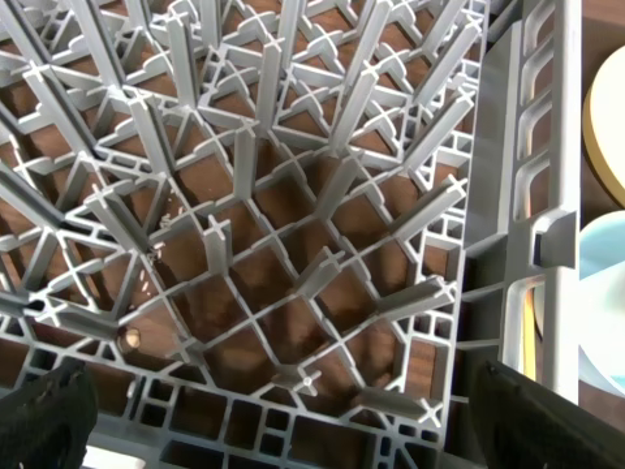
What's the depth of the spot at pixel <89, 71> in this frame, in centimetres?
~29.3cm

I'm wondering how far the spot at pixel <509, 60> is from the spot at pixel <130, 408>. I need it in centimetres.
~32.8cm

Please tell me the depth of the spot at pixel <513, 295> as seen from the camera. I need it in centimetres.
~23.2cm

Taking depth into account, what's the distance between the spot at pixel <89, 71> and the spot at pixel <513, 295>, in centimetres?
~31.3cm

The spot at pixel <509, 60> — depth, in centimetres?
~30.2cm

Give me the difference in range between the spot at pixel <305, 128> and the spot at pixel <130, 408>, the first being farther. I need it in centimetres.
~8.0cm

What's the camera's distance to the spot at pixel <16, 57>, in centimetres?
~28.1cm

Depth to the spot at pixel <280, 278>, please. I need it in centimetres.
~27.0cm

